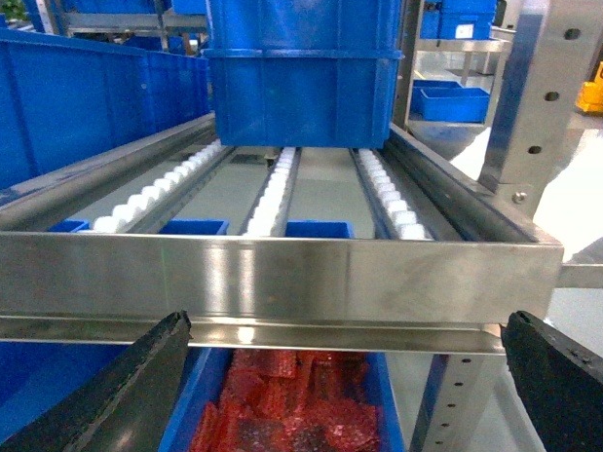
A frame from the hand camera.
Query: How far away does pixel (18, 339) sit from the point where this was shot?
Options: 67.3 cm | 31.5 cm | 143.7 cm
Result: 31.5 cm
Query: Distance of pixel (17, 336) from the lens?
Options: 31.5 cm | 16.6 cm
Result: 31.5 cm
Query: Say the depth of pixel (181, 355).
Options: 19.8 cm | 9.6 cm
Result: 9.6 cm
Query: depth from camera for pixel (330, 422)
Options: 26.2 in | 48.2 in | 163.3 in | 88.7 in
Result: 26.2 in
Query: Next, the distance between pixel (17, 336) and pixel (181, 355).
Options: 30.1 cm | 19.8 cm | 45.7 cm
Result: 30.1 cm
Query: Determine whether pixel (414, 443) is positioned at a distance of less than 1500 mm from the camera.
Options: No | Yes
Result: Yes
